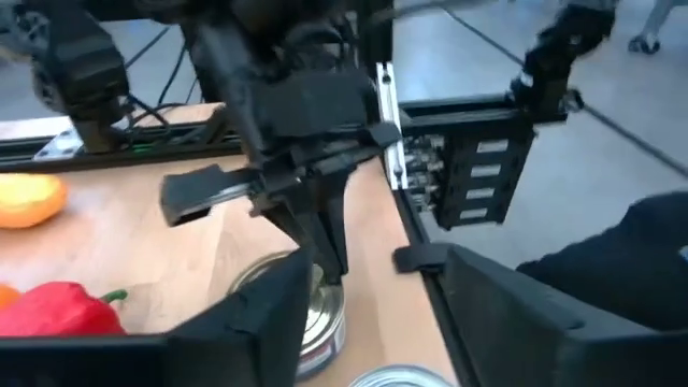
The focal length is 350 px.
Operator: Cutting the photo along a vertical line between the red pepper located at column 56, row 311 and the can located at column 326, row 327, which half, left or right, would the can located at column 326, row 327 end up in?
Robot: right
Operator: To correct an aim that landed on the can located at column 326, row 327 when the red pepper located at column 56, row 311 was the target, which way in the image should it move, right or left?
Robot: left
